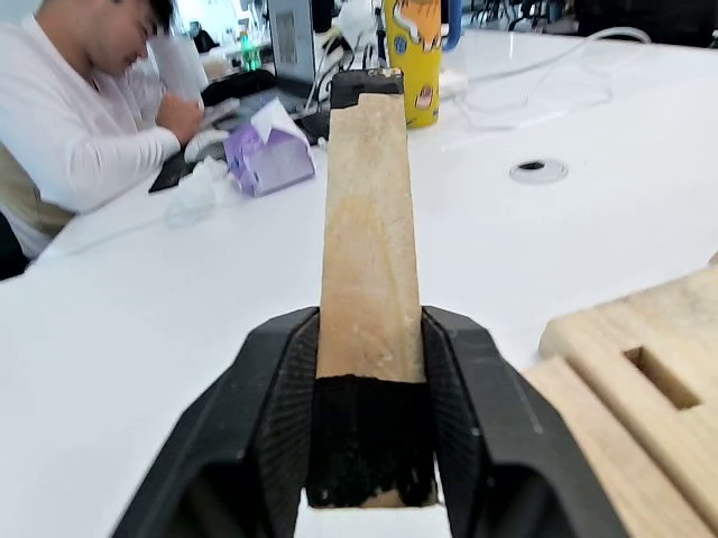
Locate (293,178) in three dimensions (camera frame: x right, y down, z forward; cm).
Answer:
(-10.7, -16.8, 49.9)

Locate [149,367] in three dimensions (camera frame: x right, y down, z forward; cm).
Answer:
(-16.9, 5.8, 26.6)

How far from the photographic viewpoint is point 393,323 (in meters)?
0.093

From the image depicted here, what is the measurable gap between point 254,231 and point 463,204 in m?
0.244

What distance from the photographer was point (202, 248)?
0.401 meters

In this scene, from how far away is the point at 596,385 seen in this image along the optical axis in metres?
0.168

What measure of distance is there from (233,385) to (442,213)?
0.328 m

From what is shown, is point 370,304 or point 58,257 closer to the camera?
point 370,304

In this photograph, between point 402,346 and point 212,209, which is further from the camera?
point 212,209

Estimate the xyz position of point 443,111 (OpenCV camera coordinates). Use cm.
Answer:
(14.1, -33.1, 61.8)

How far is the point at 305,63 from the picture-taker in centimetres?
83.3

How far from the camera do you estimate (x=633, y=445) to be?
144 mm

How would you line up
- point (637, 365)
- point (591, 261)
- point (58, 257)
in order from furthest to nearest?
point (58, 257) > point (591, 261) > point (637, 365)

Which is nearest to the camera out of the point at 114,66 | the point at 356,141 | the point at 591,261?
the point at 356,141

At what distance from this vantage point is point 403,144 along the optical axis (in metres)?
0.121

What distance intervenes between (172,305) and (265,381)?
0.310m

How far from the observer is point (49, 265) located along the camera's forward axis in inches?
17.58

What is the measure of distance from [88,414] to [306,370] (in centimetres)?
25.5

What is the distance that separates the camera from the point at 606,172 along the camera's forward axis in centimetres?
35.3

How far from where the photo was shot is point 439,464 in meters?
0.075

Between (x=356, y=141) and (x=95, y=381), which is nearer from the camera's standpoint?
(x=356, y=141)

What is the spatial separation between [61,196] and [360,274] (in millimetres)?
699

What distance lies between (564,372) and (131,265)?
448mm
